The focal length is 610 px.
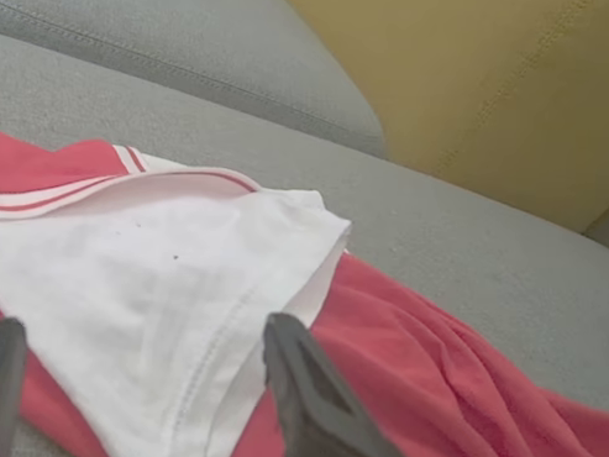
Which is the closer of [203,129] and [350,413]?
[350,413]

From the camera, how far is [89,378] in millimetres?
177

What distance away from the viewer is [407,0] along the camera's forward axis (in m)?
0.94

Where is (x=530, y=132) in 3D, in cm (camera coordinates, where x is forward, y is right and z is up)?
(81.2, 25.8, 11.1)

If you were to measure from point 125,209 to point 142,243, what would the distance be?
21mm

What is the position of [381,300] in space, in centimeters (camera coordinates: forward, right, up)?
(28.3, 3.3, -3.2)

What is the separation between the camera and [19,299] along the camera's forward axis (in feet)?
0.59

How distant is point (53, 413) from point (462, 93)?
729mm

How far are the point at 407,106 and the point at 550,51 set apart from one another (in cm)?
18.0

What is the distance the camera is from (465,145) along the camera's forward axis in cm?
81.5

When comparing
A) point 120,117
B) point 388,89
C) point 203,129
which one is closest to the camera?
point 120,117

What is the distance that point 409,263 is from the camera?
0.38 meters

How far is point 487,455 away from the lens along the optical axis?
9.95 inches

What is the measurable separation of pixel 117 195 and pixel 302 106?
0.51 metres

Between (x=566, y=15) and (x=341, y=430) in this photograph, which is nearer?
(x=341, y=430)

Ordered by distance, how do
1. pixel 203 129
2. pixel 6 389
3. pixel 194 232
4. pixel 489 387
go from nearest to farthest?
pixel 6 389, pixel 194 232, pixel 489 387, pixel 203 129

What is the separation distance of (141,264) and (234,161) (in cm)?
17.4

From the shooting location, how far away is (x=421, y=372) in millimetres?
271

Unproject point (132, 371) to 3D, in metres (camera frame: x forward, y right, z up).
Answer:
(0.188, -0.054, -0.046)

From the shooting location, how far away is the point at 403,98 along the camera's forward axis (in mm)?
887

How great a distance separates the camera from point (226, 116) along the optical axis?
44.4cm

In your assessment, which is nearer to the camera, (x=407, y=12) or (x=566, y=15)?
(x=566, y=15)

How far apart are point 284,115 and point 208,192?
45.5cm
